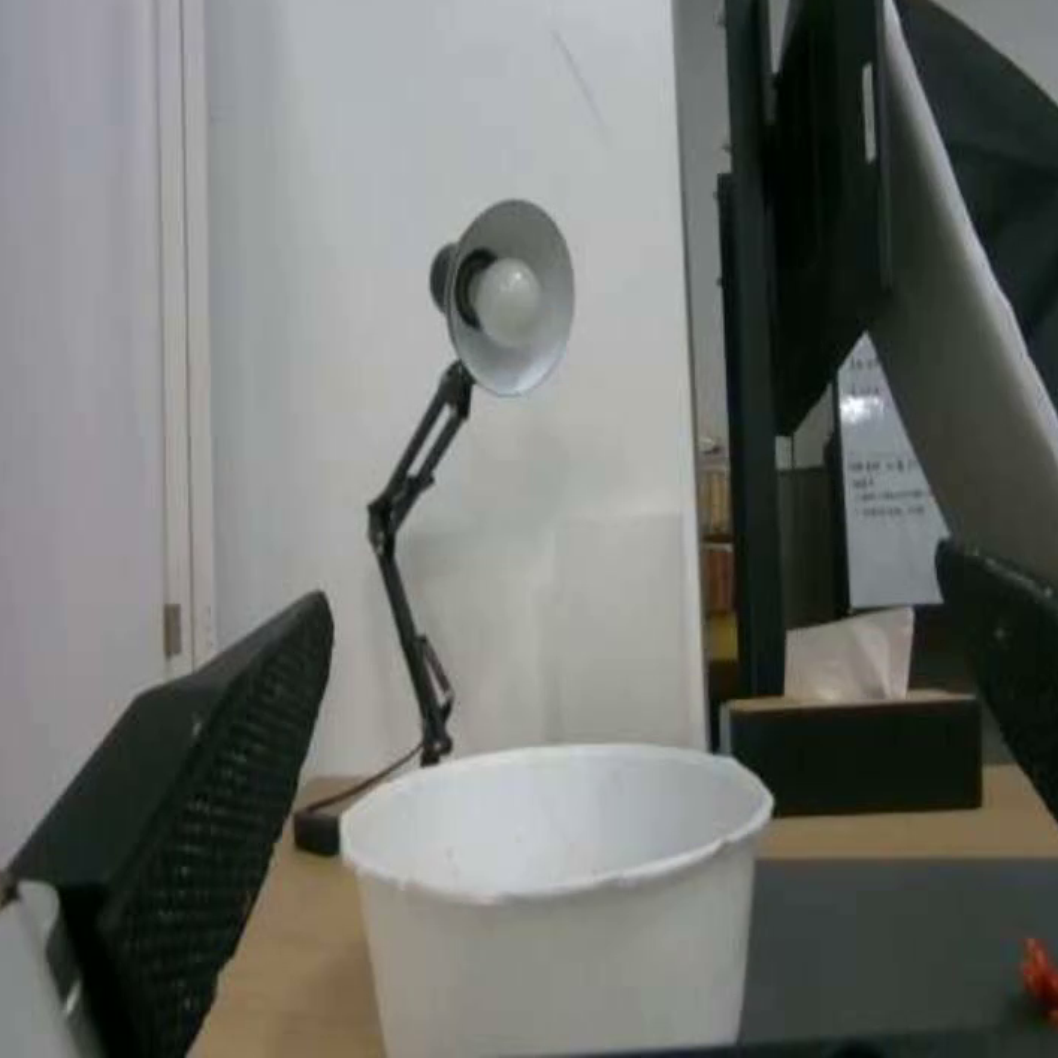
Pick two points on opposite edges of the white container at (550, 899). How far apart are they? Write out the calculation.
Actual size: about 17.8 cm
Endpoints: (363, 910), (750, 889)
Size in pixels = sqrt((750 - 363)^2 + (910 - 889)^2) = 388 px
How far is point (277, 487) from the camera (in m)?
1.019
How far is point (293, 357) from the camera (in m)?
1.013
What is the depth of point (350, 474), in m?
0.998
